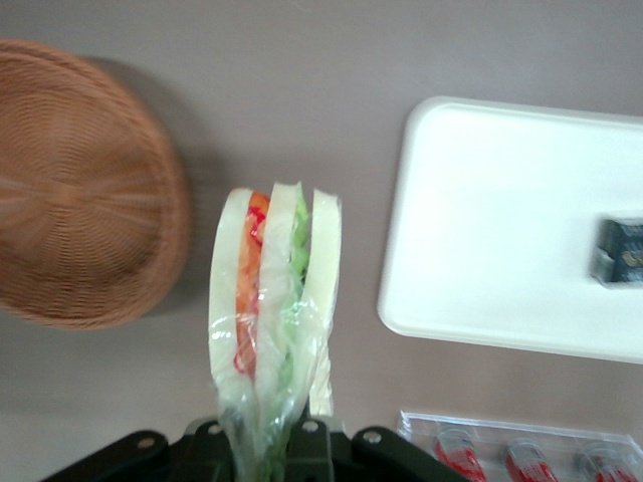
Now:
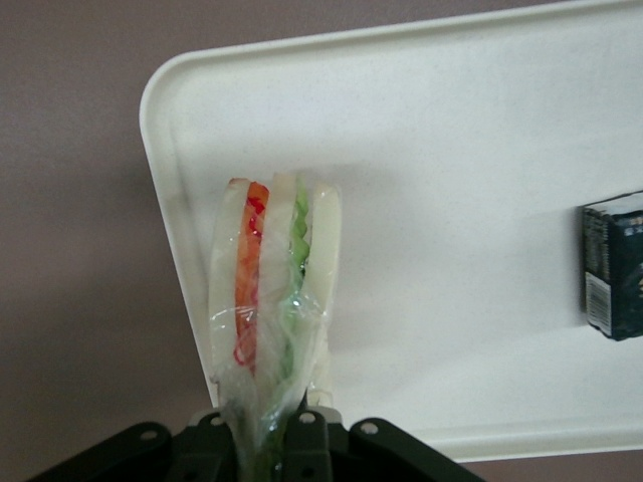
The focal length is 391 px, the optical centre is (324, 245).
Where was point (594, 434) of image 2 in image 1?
[578, 347]
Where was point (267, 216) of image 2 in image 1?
moved
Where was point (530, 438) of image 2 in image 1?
[544, 342]
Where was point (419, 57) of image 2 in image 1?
[550, 125]
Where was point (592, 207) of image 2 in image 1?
[612, 218]
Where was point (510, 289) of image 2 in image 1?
[558, 253]
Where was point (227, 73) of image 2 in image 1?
[455, 109]
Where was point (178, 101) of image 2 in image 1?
[425, 116]
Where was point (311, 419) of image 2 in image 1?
on the gripper
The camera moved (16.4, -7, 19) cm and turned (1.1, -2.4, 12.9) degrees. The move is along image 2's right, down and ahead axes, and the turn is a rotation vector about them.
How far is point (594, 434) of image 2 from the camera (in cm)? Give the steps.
Same point in image 1: (578, 347)
Lens distortion: small
With the camera's turn undone = (578, 347) rotated by (-1.1, 2.4, -12.9) degrees = (621, 295)
Disparity in y = 295 − 434 = -139 px
Pixels from centre = 295 − 245 = 50 px
Depth = (focal length × move down − pixels from centre × move ahead) ÷ disparity = (391 × (-7) − 50 × 19) ÷ (-139) = (-2737 − 950) ÷ (-139) = -3687 ÷ (-139) = 26.5 cm
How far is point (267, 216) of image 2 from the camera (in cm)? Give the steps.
Same point in image 1: it moved, so can't triangulate
Depth by eye ≈ 14.9 cm
